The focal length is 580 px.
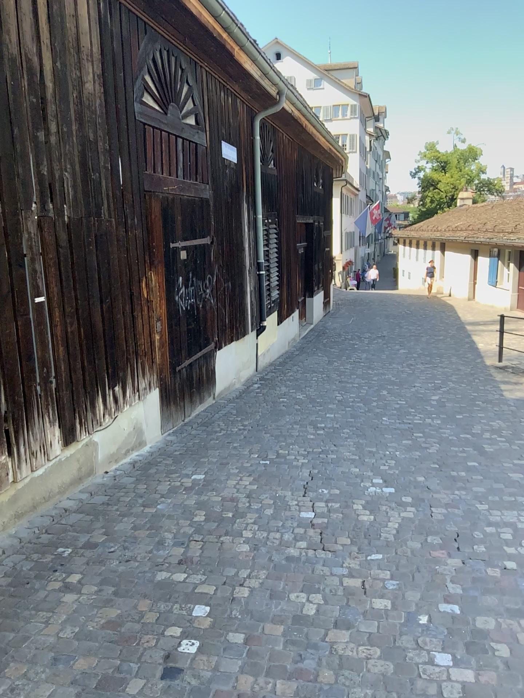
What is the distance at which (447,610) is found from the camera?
2814mm

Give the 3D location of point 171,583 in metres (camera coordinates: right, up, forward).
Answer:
(-0.49, -1.26, 3.11)

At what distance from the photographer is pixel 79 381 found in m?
4.55

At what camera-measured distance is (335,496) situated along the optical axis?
4.38 metres

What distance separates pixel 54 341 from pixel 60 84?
1.88 metres

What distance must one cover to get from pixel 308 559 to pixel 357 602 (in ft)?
1.74

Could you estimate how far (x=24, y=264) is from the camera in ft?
12.6

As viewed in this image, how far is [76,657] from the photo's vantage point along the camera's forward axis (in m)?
2.50

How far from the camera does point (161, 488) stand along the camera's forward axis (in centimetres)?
460

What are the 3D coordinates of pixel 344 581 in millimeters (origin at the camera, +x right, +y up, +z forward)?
(433, -1253, 3121)

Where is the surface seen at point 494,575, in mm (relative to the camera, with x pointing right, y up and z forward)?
(1252, -1239, 3160)

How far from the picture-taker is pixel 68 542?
362cm

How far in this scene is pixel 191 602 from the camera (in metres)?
2.93

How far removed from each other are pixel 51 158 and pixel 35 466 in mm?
2172

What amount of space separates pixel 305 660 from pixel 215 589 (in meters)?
0.73

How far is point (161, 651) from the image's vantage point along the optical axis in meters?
2.54
